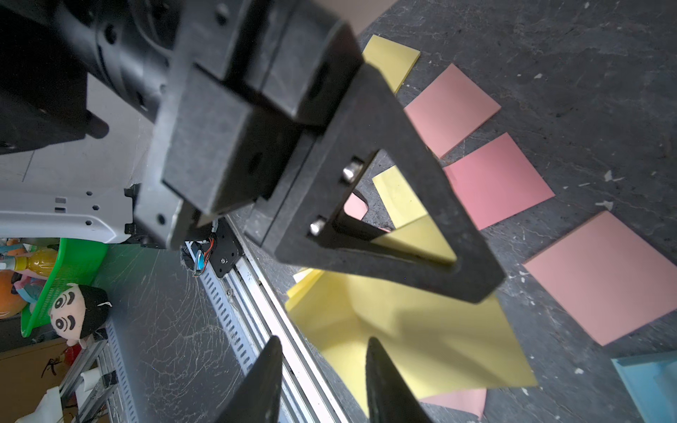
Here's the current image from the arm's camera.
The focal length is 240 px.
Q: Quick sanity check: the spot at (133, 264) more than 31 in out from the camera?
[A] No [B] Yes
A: [A] No
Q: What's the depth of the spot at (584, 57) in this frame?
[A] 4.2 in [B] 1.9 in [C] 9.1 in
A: [C] 9.1 in
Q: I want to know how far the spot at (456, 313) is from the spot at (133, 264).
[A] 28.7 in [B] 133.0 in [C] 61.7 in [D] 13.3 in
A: [A] 28.7 in
